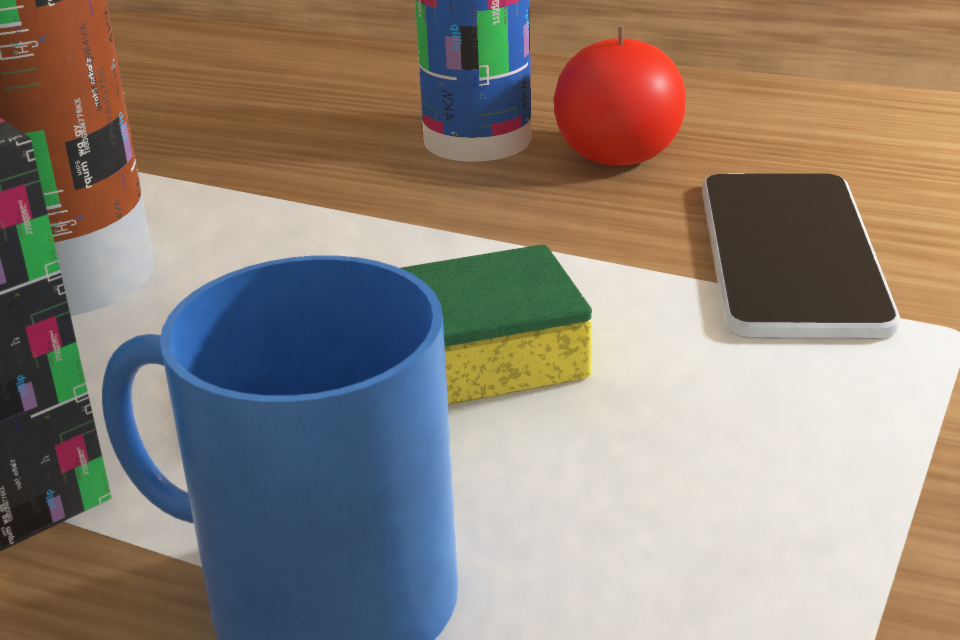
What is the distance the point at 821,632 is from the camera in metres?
0.44

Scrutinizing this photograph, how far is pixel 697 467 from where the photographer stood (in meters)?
0.52

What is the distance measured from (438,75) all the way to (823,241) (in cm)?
23.9

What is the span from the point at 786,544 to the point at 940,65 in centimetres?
52.7

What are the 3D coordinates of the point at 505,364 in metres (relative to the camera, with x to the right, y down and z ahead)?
(0.011, 0.019, 0.559)

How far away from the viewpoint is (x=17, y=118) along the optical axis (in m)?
0.58

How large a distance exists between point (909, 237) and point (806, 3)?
11.41 inches

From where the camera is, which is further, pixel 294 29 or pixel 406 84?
pixel 294 29

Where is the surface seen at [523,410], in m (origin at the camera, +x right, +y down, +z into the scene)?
(0.018, 0.038, 0.559)

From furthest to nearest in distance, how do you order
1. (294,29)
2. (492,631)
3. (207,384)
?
(294,29), (492,631), (207,384)

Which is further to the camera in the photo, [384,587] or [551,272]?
[551,272]

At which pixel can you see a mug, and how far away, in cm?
[306,469], 38.6 cm

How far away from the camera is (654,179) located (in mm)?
747

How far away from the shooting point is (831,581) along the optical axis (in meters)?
0.46

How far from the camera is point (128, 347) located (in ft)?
1.43

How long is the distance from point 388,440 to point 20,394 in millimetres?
158

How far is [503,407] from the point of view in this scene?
0.56 meters

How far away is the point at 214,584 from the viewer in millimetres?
430
